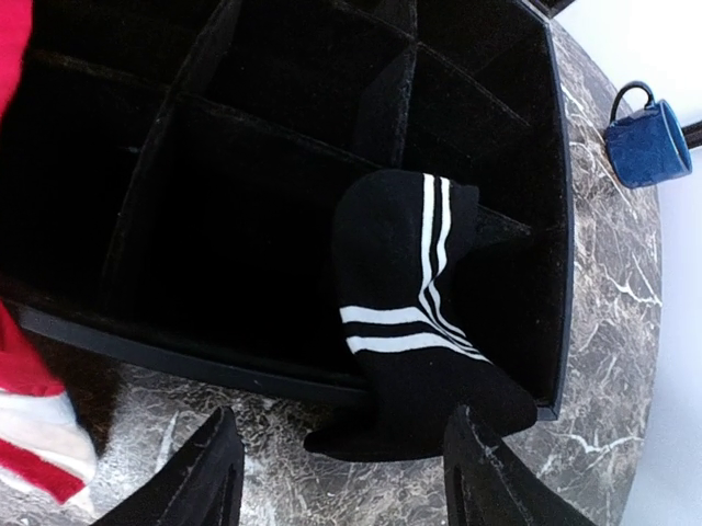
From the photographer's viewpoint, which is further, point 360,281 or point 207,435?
point 360,281

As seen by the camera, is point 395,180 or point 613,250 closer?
point 395,180

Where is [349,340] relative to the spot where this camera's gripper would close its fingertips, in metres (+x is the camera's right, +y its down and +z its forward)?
(0.002, -0.030, 0.013)

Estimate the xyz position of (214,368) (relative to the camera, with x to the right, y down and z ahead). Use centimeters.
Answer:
(-3.0, 2.5, 8.2)

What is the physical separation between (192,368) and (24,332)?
0.044m

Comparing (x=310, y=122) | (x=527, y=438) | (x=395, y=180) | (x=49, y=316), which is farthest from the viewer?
(x=527, y=438)

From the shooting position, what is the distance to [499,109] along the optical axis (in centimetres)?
17.7

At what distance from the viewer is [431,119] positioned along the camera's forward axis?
0.660 ft

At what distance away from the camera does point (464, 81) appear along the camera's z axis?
0.168 meters

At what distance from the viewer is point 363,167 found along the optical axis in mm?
130

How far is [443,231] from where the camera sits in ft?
0.456

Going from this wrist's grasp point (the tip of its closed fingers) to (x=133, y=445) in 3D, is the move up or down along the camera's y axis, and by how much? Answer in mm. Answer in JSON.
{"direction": "down", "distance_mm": 26}

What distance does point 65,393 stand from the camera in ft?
0.312

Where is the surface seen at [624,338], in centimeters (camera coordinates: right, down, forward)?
(29.1, 7.8, 30.4)

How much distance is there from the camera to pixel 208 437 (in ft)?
0.236

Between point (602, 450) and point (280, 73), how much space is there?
1.341 ft

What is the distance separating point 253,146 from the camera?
0.125 metres

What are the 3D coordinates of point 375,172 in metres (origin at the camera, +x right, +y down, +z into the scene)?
(0.011, -0.030, 0.121)

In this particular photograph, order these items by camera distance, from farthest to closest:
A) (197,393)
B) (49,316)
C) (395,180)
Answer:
(197,393) > (395,180) > (49,316)

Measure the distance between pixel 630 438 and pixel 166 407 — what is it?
1.459 ft

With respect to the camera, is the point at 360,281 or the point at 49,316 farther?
the point at 360,281

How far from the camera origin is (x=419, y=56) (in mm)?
161

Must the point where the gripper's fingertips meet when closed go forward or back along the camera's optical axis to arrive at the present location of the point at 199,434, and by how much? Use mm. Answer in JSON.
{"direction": "back", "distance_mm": 21}

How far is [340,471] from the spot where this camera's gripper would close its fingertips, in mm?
90

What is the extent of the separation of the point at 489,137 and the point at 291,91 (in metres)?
0.115

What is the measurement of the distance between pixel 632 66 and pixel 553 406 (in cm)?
56.6

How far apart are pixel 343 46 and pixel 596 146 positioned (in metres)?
0.328
